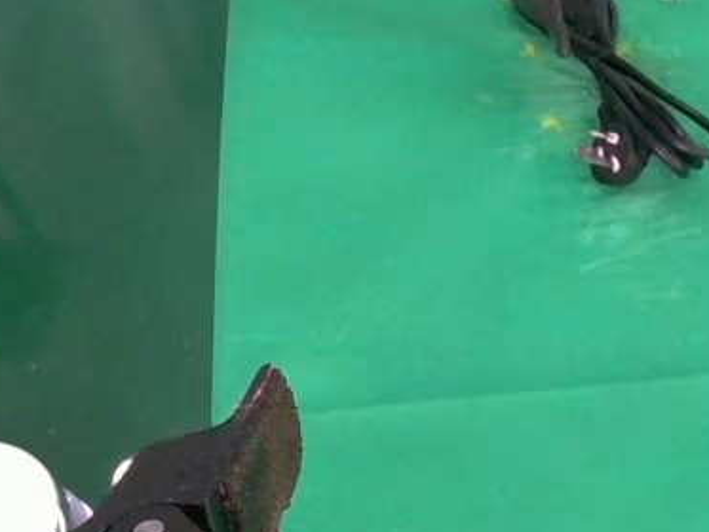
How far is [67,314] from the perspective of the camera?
4.266 feet

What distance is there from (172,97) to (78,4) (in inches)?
11.36

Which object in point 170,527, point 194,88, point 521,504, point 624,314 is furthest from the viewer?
point 194,88

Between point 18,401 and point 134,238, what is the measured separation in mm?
301

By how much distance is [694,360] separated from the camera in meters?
0.390

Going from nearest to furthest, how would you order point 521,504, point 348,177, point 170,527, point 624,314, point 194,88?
1. point 170,527
2. point 521,504
3. point 624,314
4. point 348,177
5. point 194,88

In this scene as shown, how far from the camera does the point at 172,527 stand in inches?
4.00

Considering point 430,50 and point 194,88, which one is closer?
point 430,50

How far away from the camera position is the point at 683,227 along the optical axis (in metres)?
0.439

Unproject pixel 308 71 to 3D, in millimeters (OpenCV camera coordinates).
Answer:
(-24, -113, 512)

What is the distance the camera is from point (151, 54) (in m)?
1.609

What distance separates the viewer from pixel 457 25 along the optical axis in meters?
0.535

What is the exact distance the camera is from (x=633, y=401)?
37.7cm

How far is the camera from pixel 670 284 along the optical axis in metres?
0.417

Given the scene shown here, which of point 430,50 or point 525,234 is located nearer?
point 525,234

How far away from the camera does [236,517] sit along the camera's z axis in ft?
0.376

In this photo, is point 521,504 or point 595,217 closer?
point 521,504

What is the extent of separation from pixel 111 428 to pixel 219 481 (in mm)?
1148

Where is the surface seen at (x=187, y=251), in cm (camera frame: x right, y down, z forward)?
(-25.1, -1.9, 136.5)

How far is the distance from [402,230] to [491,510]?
0.158 metres

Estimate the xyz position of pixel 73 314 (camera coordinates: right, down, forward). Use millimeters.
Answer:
(-400, 75, 1300)

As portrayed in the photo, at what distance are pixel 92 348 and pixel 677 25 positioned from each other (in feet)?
3.202

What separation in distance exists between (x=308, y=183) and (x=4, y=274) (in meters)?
1.002
